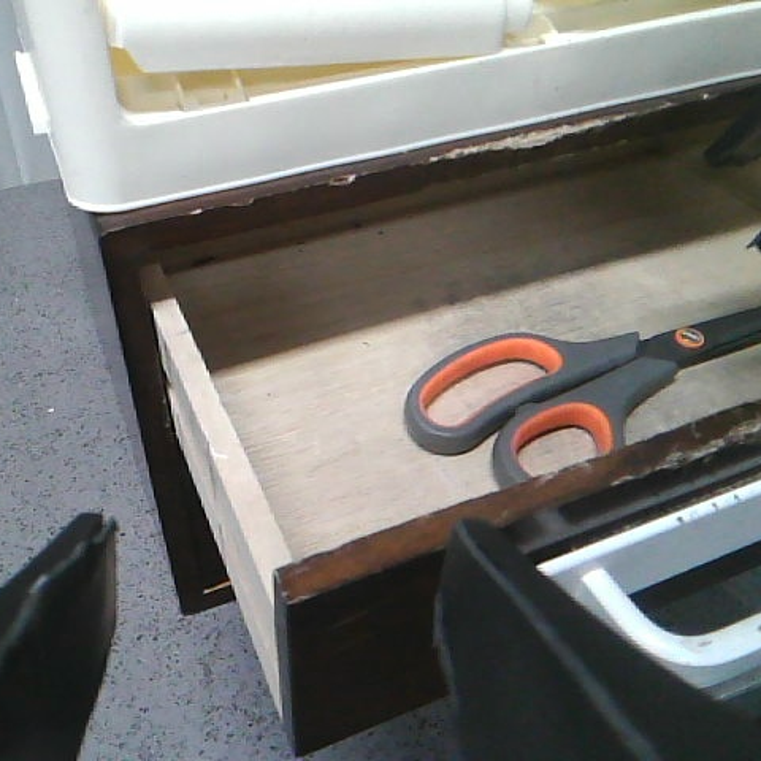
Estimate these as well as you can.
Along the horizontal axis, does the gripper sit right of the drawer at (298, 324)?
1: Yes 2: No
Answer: 2
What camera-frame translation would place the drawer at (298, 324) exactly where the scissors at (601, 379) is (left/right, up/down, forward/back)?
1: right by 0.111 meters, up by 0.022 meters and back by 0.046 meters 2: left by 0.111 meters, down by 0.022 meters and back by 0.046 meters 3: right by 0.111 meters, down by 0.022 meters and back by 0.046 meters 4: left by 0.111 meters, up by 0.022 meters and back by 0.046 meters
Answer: 3
